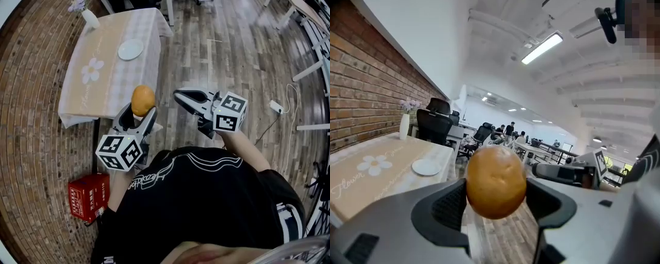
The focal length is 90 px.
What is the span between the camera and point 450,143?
1.473 m

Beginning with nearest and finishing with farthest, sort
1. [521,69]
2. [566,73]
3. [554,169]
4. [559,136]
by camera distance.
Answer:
1. [554,169]
2. [566,73]
3. [521,69]
4. [559,136]

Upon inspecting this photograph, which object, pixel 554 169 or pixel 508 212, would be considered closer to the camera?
pixel 508 212

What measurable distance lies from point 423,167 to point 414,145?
0.306 m

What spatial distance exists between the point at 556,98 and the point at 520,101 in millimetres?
2162

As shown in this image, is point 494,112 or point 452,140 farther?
point 494,112

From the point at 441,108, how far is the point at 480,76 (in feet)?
7.852

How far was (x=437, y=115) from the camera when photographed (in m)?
1.043

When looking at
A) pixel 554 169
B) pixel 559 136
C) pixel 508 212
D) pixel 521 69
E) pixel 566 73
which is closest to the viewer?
pixel 508 212

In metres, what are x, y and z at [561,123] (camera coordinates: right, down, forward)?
(3.549, -0.503, 4.268)

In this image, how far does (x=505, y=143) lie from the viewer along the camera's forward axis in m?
4.609

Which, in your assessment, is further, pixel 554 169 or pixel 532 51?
pixel 532 51

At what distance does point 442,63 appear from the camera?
1.169m

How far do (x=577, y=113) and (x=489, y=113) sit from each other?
5.631 meters

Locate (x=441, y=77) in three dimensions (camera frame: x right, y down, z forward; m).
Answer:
(-0.953, -0.956, 1.352)

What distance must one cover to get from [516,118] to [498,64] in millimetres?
3452

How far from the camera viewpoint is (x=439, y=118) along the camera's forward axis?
1.068 meters

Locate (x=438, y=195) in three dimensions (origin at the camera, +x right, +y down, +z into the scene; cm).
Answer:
(-4.8, 5.4, 6.1)

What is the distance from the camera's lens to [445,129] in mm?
1149

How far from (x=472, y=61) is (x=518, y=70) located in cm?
178.9

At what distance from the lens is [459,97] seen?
8.995ft

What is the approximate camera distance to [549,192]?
0.065 metres

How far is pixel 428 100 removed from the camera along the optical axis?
146.4cm
